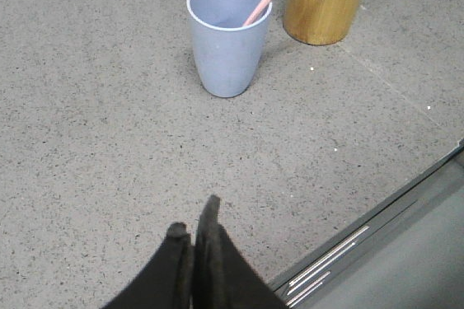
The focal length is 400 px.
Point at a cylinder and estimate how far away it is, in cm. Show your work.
Position in the image: (320, 11)
Endpoints: (284, 13), (355, 13)
Span in pixels = 355 - 284 = 71 px
True span: about 7.9 cm
Depth = focal length * true span / span in pixels = 400 * 7.9 / 71 = 44.5 cm
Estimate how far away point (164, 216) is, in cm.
37.5
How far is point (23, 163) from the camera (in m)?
0.409
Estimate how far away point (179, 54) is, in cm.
48.6
